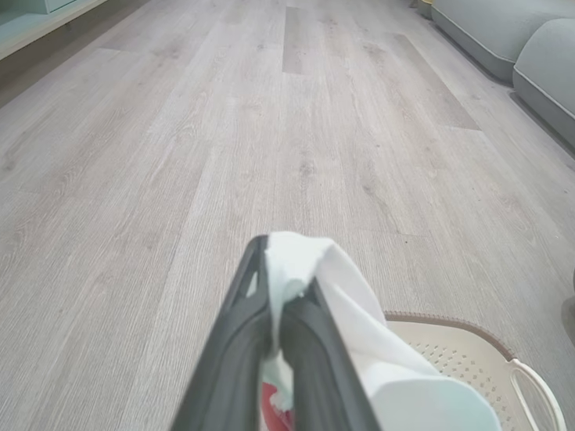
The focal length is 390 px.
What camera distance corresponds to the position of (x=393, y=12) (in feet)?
9.412

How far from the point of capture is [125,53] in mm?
1517

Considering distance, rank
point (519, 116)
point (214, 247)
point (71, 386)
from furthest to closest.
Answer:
point (519, 116), point (214, 247), point (71, 386)

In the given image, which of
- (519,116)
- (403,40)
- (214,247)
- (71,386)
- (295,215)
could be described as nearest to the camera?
(71,386)

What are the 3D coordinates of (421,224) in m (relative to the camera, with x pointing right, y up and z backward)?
(0.322, -0.020, -0.924)

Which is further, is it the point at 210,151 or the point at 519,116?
the point at 519,116

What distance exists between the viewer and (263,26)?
209.5cm

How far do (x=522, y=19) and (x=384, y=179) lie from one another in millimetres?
1260

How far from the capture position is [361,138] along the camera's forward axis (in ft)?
4.019

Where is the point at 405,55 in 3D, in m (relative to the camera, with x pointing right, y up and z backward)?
(0.636, 0.865, -2.021)

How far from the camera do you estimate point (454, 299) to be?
755mm

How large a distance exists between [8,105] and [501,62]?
201.5cm

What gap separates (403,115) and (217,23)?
4.005 ft

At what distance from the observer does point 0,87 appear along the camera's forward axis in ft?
3.872

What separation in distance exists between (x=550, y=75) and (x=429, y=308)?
1.256m

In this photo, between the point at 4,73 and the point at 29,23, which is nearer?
the point at 29,23

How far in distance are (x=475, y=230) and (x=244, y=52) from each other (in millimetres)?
1276

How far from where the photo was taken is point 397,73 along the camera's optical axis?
69.94 inches

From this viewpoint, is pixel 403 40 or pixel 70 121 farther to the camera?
pixel 403 40

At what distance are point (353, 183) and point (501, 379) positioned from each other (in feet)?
2.015

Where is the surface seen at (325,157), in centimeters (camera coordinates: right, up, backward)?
(10.7, 17.0, -110.3)

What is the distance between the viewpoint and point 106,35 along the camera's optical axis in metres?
1.659

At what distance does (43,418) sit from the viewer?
50.9cm
